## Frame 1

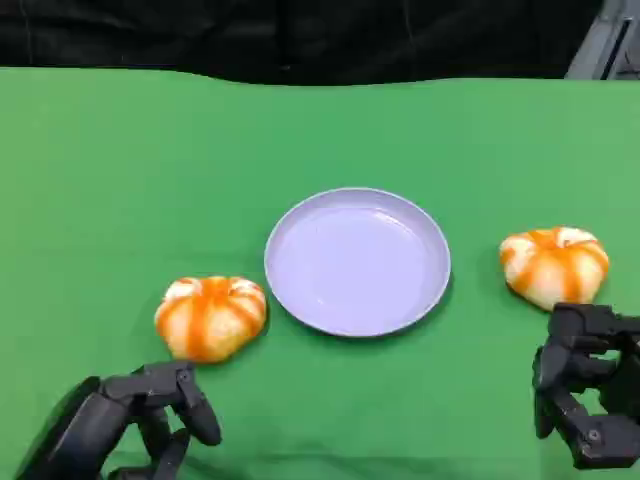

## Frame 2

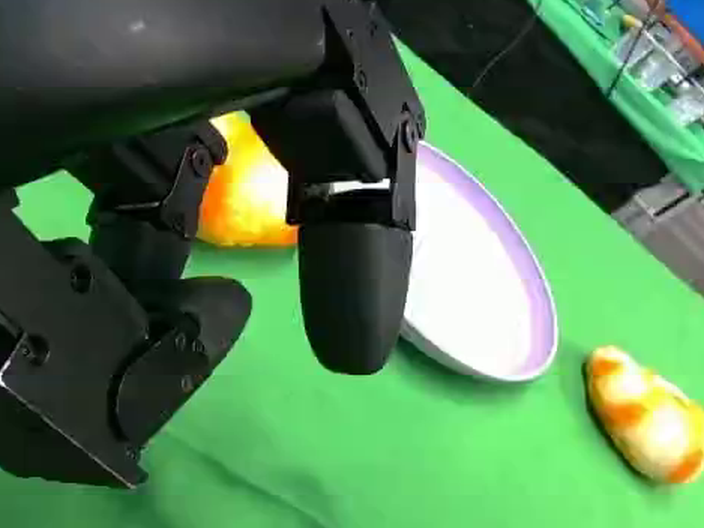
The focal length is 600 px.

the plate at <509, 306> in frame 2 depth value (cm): 42.9
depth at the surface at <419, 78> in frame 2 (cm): 61.0
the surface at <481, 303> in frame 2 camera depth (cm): 41.1
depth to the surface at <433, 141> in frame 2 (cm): 53.7
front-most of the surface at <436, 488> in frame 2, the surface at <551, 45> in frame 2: surface at <436, 488> in frame 2
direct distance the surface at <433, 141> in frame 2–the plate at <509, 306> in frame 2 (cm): 18.3
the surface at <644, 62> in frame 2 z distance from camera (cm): 96.6
